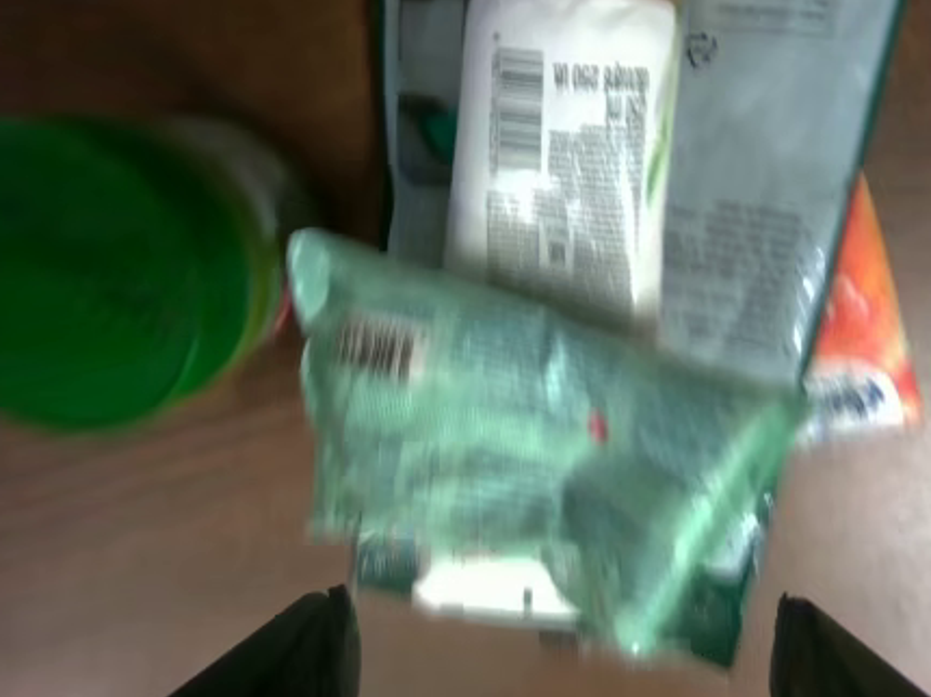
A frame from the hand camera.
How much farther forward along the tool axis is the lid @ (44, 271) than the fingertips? 65 millimetres
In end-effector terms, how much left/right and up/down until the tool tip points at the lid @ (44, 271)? left by 102 millimetres; up by 32 millimetres
